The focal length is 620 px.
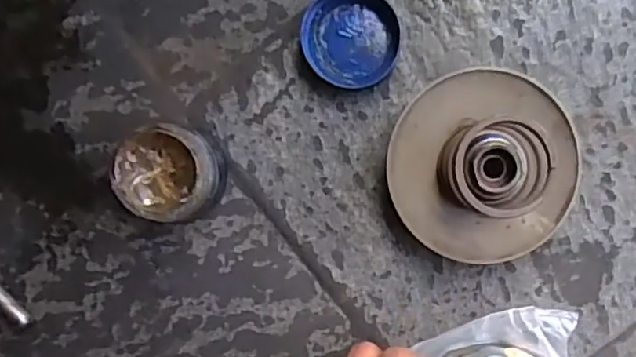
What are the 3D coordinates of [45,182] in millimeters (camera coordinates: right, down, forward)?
(-174, 5, 434)

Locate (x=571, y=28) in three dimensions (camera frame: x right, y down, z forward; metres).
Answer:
(0.164, -0.097, 0.391)

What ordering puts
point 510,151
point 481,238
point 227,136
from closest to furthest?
1. point 510,151
2. point 481,238
3. point 227,136

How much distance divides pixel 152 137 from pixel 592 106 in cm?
28.2

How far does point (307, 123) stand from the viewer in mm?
412

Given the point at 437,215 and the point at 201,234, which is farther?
the point at 201,234

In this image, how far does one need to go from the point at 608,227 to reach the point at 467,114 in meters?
0.12

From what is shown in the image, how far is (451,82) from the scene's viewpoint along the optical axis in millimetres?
382

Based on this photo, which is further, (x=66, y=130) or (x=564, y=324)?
(x=66, y=130)

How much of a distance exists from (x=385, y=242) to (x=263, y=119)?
0.11 m

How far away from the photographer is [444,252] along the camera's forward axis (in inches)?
15.08

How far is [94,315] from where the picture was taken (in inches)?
17.03

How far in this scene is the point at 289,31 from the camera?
1.355ft

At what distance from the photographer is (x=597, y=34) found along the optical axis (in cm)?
38.8

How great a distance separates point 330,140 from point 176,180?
102mm

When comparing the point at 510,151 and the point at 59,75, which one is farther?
the point at 59,75

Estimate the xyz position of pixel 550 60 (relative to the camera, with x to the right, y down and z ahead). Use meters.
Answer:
(0.152, -0.077, 0.393)

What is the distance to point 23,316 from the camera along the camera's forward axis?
1.409ft

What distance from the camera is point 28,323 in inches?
17.02

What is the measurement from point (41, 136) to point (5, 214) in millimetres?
58

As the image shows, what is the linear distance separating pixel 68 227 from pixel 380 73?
8.99 inches

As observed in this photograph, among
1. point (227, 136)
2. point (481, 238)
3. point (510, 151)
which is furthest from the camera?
point (227, 136)

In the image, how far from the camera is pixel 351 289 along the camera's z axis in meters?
0.41
